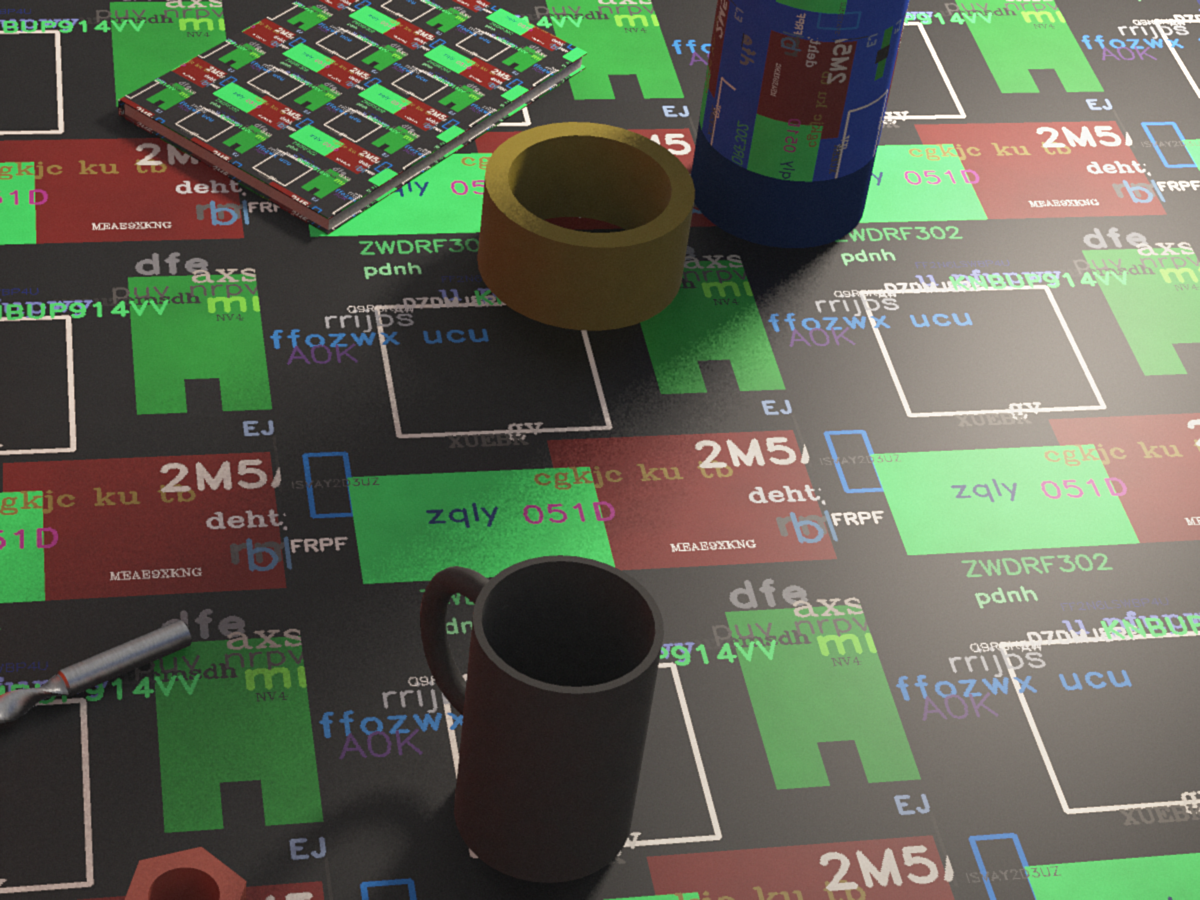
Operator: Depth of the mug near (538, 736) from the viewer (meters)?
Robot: 0.88 m or so.
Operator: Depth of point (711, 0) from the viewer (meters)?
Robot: 1.40 m or so.
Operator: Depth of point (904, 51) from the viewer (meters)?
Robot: 1.38 m or so.
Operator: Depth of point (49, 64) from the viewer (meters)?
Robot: 1.29 m or so.
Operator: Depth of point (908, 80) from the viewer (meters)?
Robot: 1.36 m or so.
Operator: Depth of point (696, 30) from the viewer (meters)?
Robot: 1.37 m or so.
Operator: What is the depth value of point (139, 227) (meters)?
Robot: Roughly 1.20 m.
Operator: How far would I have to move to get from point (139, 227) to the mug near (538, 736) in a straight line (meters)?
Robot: Best guess: 0.42 m.
